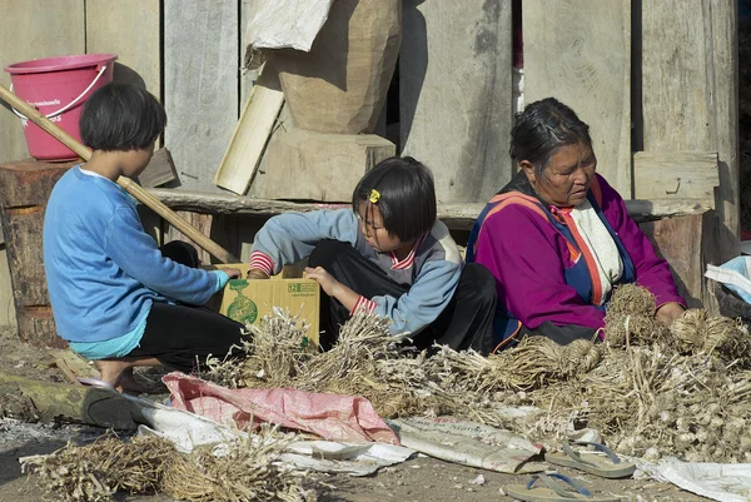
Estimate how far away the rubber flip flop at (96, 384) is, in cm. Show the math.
Opposite edges: (76, 379), (114, 387)
Actual size: about 14.2 cm
Apparent size = sqrt((114 - 76)^2 + (387 - 379)^2) = 39 px
Focal length: about 2320 px
Distance = focal length * actual size / apparent size = 2320 * 14.2 / 39 = 844.7 cm
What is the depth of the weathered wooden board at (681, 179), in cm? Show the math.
Opposite edges: (633, 179), (719, 179)
Actual size: about 39.6 cm
Apparent size = 719 - 633 = 86 px
Distance = focal length * actual size / apparent size = 2320 * 39.6 / 86 = 1068.3 cm
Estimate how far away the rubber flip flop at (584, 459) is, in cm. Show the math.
Opposite edges: (546, 453), (632, 475)
Actual size: about 27.7 cm
Apparent size = sqrt((632 - 546)^2 + (475 - 453)^2) = 89 px
Distance = focal length * actual size / apparent size = 2320 * 27.7 / 89 = 722.1 cm
